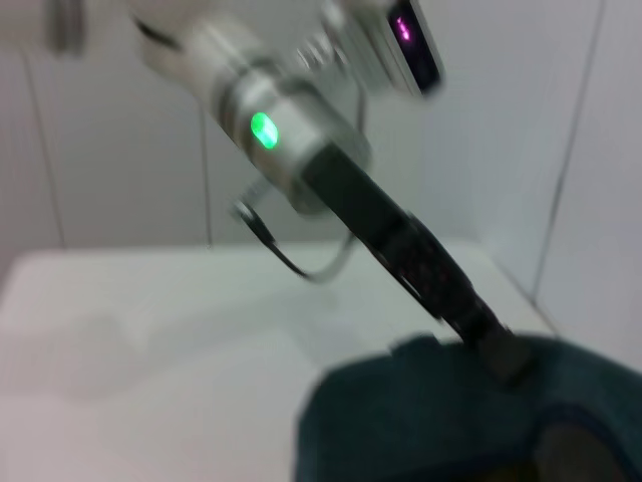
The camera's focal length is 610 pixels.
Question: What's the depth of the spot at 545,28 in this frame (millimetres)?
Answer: 654 millimetres

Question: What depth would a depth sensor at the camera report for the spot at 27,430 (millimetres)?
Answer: 489 millimetres

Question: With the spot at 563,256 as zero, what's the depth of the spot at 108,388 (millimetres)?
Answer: -117 millimetres

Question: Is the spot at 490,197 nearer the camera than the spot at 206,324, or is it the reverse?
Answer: the spot at 206,324

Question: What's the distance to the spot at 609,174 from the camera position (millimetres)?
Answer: 567 millimetres

